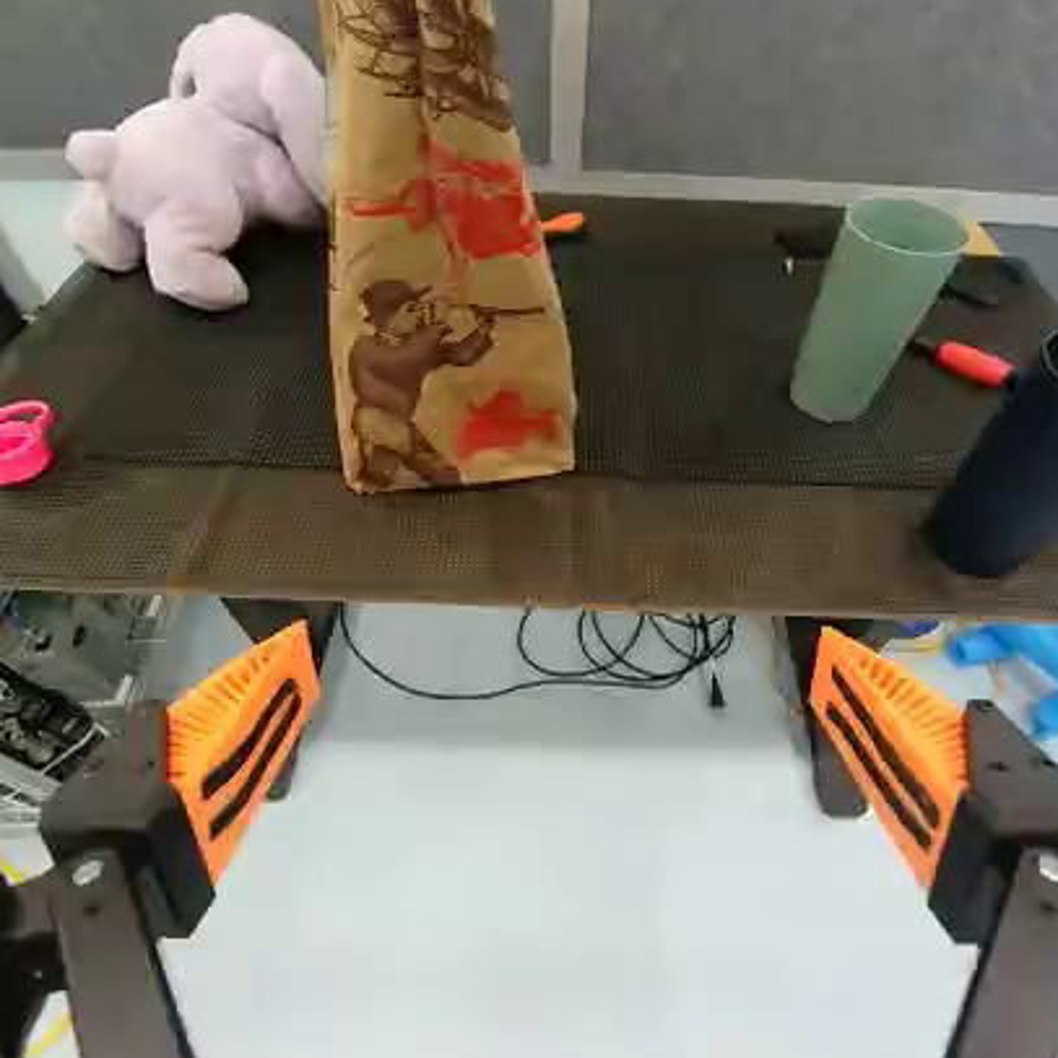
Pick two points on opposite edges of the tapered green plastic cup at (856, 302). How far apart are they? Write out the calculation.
Actual size ~ 7.8 cm
Edges: (822, 285), (912, 330)
Size in the image = sqrt((912 - 822)**2 + (330 - 285)**2) = 101 px
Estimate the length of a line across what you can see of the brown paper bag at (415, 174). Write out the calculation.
Actual size ~ 9.3 cm
Edges: (331, 182), (520, 165)
Size in the image = sqrt((520 - 331)**2 + (182 - 165)**2) = 190 px
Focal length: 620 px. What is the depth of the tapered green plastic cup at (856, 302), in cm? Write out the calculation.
Distance from the camera = focal length * actual size / size in the image = 620 * 7.8 / 101 = 47.9 cm
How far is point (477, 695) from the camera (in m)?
1.066
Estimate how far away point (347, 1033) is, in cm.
77.7
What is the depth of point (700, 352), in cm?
62.8
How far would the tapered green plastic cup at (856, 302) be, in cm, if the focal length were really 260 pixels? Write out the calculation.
Distance from the camera = focal length * actual size / size in the image = 260 * 7.8 / 101 = 20.1 cm
